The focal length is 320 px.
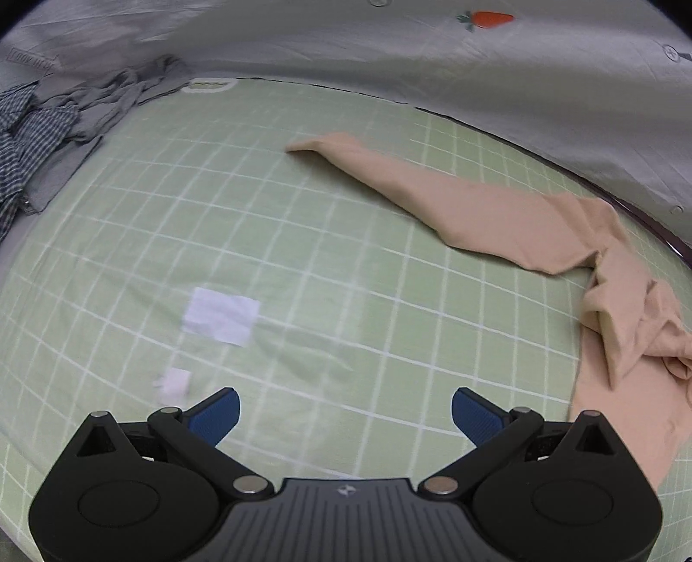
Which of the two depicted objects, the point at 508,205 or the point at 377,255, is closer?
the point at 377,255

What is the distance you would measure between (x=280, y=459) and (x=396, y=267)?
0.586 feet

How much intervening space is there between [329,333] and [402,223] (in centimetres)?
13.0

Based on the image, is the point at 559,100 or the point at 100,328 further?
the point at 559,100

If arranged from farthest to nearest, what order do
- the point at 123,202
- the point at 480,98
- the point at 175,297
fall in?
the point at 480,98 → the point at 123,202 → the point at 175,297

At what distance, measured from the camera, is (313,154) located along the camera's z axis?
32.2 centimetres

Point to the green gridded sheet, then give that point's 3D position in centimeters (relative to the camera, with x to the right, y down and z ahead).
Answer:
[259,242], at (-7.3, -6.3, 26.6)

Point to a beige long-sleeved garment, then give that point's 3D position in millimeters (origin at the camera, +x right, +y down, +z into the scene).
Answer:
[497,215], at (168, -111, 316)

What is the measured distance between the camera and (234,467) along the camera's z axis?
2.62 inches

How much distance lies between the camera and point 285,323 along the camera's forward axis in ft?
0.786

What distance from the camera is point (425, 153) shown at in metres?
0.347

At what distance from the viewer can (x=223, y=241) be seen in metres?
0.263

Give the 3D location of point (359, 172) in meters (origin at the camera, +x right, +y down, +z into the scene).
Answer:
(0.014, -0.142, 0.298)

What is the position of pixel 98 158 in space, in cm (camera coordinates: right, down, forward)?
(-32.7, -21.0, 29.8)

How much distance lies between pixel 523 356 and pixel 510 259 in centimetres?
10.0

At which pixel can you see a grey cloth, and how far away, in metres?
(110, 99), 0.332 metres

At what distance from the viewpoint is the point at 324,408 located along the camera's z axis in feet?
0.713

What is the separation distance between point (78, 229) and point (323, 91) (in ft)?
1.223

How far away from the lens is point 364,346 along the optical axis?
24.0 centimetres

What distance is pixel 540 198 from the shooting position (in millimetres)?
351
